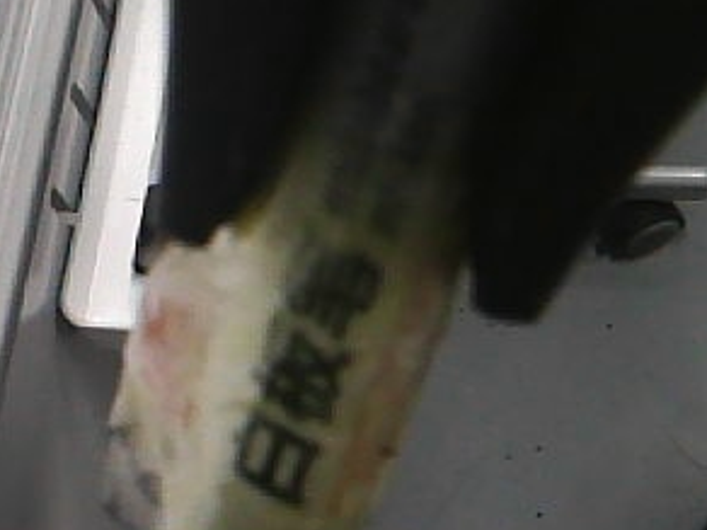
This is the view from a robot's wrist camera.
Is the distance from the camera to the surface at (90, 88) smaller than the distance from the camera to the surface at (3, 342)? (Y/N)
N
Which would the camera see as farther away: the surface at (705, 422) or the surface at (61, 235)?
surface at (705, 422)
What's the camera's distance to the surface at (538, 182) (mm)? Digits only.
75
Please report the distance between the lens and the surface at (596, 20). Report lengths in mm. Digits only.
68
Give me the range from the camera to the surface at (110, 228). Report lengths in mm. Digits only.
409
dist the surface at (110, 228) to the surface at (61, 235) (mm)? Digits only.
18
